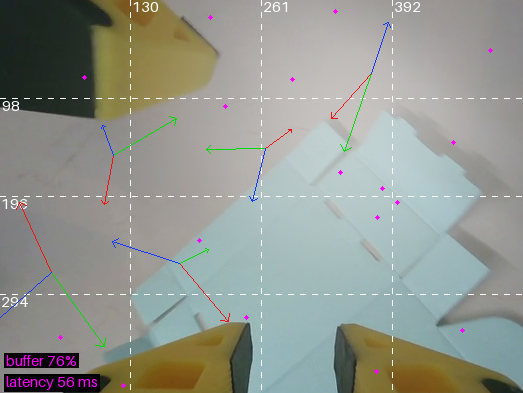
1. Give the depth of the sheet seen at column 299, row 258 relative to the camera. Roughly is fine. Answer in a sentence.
The distance from the camera to the sheet seen at column 299, row 258 is 28 centimeters.
